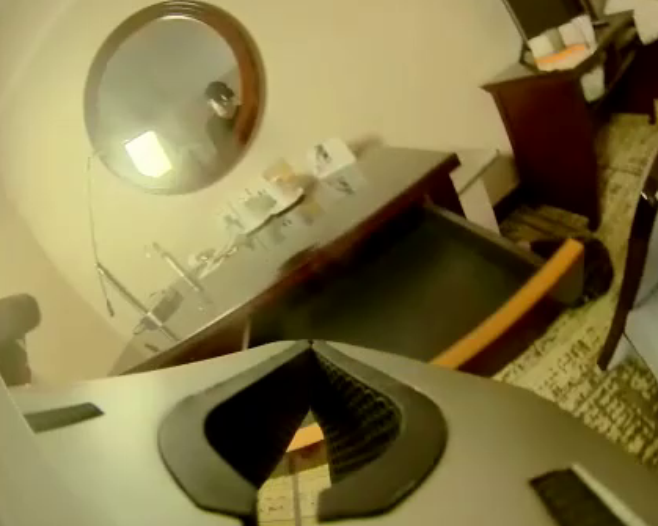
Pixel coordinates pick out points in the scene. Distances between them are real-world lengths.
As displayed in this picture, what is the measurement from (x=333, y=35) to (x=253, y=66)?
330 mm

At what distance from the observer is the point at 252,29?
58.3 cm

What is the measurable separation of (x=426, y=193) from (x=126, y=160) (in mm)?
1107

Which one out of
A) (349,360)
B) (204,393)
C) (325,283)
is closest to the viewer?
(204,393)

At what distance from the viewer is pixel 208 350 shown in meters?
0.50

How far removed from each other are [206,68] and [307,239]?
0.78m

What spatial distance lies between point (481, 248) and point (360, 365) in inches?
11.46

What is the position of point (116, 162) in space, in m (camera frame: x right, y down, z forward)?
(-0.896, -0.396, 0.713)

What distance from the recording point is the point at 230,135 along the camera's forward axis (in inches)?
30.02

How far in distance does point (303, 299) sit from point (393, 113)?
2.623ft

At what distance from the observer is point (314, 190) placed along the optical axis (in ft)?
2.52

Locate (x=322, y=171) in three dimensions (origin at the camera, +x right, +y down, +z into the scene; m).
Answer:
(-0.020, -0.334, 0.828)

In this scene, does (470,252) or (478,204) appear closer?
(470,252)

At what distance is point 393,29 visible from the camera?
0.65m

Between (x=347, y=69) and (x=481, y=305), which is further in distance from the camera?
(x=347, y=69)

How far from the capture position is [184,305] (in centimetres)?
64.9

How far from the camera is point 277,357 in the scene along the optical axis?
0.10 metres

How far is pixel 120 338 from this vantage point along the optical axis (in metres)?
1.10

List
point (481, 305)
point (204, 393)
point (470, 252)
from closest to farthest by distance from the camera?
1. point (204, 393)
2. point (481, 305)
3. point (470, 252)

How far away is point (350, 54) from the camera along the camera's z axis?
68.2cm

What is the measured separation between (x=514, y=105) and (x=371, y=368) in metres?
1.22

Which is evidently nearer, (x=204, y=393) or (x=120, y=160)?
(x=204, y=393)

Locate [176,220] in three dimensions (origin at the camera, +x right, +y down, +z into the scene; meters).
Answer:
(-0.653, -0.166, 0.884)
